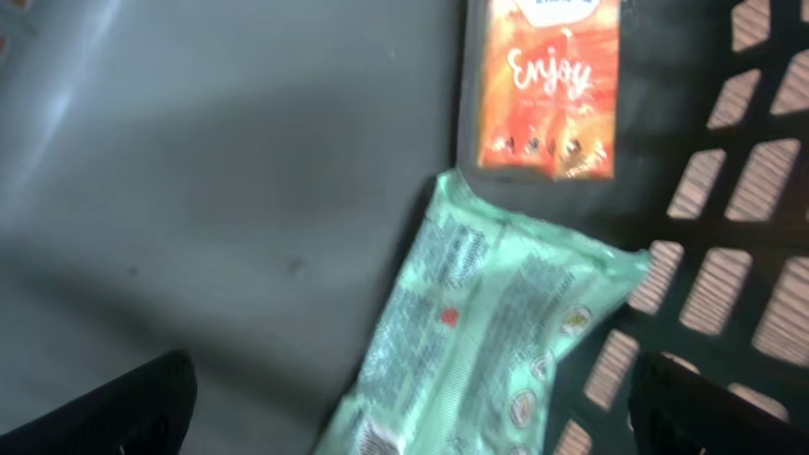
Measured sideways from the fingers, the position of the orange packet is 47mm to the right.
The image puts the green pack at a depth of 137mm.
Ignoring sideways offset, the orange packet is ahead of the fingertips along the approach axis by 72mm.
The side-to-side move that centers the gripper on the green pack is 24mm to the right.
The vertical component of the orange packet's offset from the gripper axis, in the wrist image, is 56mm up.
